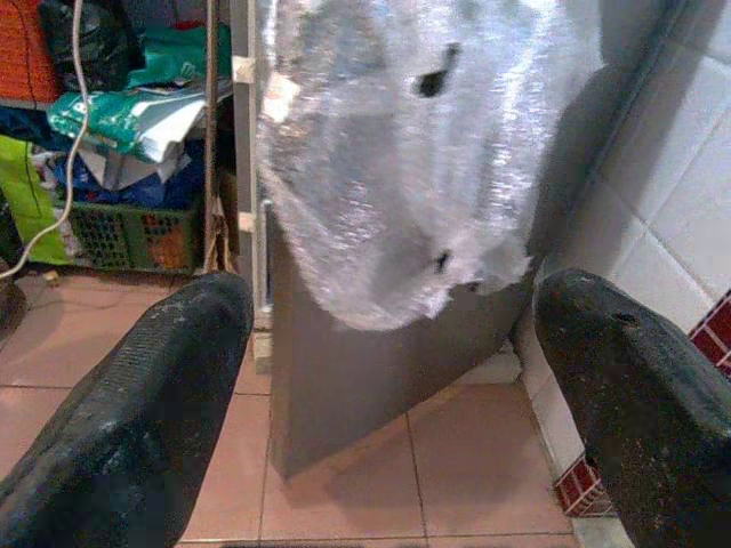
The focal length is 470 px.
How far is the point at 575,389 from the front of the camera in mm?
87

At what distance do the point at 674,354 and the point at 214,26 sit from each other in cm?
88.2

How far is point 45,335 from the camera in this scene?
95.7cm

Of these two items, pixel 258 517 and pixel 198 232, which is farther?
pixel 198 232

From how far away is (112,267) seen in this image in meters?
1.05

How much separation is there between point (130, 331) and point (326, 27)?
30.1 cm

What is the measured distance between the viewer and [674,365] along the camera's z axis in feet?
0.21

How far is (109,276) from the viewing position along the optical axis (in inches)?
43.79

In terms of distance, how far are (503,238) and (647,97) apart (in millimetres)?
465

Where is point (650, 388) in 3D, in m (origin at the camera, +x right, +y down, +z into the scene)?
(0.040, 0.017, 0.066)

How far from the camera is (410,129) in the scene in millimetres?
374

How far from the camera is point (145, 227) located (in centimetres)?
97.6

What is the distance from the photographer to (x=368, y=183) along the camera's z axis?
397 mm

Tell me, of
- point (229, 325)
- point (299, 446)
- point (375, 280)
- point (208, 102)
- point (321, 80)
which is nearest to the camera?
point (229, 325)

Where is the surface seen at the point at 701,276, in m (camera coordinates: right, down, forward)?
(0.425, 0.007, 0.596)

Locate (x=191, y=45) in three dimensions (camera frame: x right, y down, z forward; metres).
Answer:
(-0.345, -0.439, 0.902)

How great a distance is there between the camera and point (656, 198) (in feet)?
2.26

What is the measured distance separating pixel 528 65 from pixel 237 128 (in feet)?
1.54

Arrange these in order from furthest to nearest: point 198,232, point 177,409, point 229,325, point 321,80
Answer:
point 198,232
point 321,80
point 229,325
point 177,409

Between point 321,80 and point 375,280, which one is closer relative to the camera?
point 321,80

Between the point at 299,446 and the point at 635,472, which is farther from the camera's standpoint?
the point at 299,446

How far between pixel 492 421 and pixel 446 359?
7.97 inches

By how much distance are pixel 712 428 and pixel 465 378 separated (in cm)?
98.1
